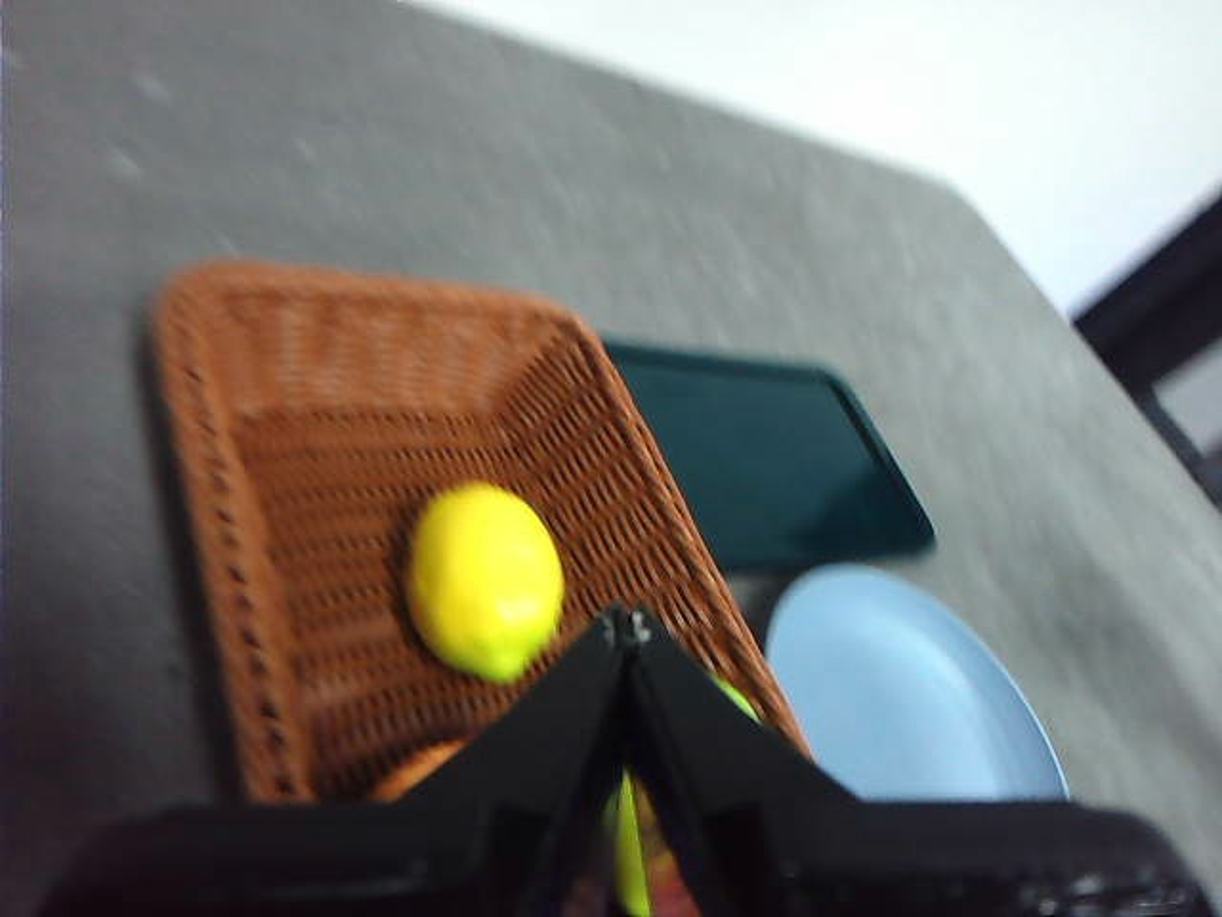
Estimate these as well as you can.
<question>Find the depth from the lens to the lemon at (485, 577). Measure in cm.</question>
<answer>30.7 centimetres</answer>
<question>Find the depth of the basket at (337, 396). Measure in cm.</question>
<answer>38.3 centimetres</answer>
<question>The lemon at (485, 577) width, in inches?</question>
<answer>2.3 inches</answer>
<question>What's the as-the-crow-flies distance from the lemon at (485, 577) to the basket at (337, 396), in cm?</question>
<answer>12.9 centimetres</answer>
